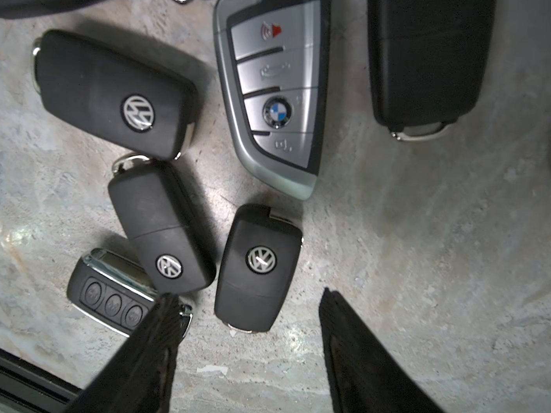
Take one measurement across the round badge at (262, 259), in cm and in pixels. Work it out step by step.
Real span ~ 1.3 cm
Endpoints: (246, 259), (276, 259)
Span in the image = 276 - 246 = 30 px
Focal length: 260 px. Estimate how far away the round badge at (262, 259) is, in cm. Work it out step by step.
Depth = focal length * real span / span in the image = 260 * 1.3 / 30 = 11.3 cm
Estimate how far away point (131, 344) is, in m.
0.073
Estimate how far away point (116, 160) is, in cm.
13.0
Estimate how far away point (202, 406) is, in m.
0.170
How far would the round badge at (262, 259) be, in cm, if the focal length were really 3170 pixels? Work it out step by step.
Depth = focal length * real span / span in the image = 3170 * 1.3 / 30 = 137.4 cm
